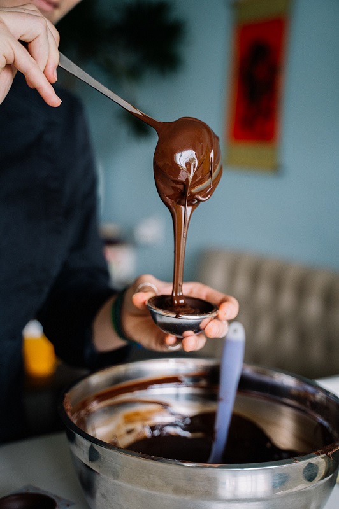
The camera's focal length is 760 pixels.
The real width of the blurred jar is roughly 5.5 cm.
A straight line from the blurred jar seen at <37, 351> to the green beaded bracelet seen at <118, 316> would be 63.3 cm long.
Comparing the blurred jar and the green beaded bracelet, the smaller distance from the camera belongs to the green beaded bracelet.
